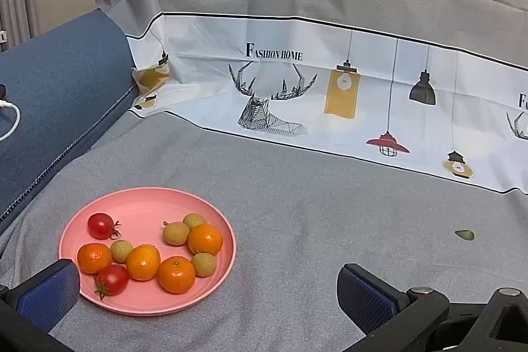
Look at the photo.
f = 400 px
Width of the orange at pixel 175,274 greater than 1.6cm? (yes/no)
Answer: yes
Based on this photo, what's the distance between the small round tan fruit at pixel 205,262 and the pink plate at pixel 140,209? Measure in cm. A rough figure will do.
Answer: 13
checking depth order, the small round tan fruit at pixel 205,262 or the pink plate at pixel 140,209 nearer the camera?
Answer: small round tan fruit
